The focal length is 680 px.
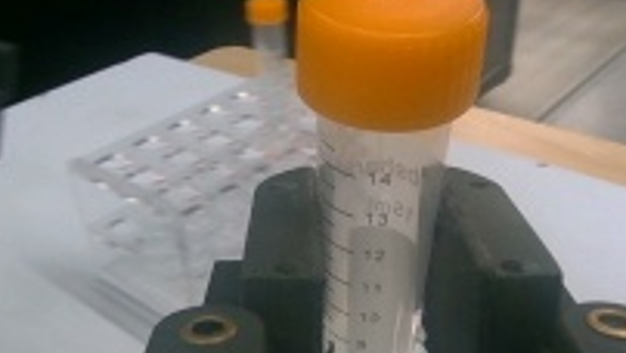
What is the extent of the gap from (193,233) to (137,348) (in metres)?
0.06

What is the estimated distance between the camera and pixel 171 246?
34.1 cm

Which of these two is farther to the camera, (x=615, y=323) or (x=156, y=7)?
(x=156, y=7)

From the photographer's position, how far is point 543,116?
210.7 centimetres

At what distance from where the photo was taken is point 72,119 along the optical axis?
1.804 feet

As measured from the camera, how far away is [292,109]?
39.0cm

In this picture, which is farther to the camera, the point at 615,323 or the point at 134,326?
the point at 134,326

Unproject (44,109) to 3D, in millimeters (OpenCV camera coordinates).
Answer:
(-222, -54, 567)

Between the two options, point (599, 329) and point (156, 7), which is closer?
point (599, 329)

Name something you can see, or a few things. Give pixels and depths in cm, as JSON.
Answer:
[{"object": "orange cap", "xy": [388, 35], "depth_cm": 6.4}]

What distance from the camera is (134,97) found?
58.8 cm

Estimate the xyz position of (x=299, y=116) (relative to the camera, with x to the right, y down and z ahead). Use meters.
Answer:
(-0.008, -0.034, 0.386)

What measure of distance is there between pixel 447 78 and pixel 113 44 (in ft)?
4.00

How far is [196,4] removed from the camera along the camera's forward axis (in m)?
1.35

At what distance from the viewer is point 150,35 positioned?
1273 millimetres

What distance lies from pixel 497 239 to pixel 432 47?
0.03 metres

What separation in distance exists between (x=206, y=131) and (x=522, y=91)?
2.06 metres

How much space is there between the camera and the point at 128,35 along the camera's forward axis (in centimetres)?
123.1
